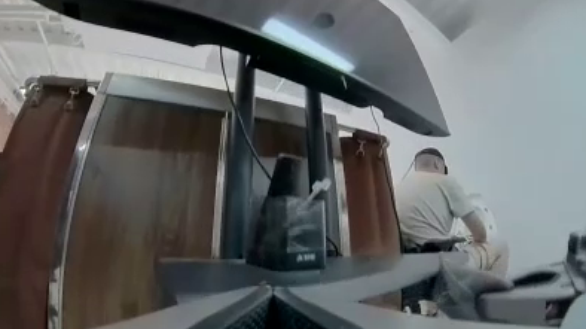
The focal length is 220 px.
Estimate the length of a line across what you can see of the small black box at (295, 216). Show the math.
Actual size ≈ 8.1 cm
Opposite edges: (263, 207), (325, 226)
Apparent size = √((325 - 263)² + (226 - 207)²) = 65 px
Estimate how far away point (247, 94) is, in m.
0.490
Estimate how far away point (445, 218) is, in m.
1.037
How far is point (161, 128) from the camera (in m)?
0.565
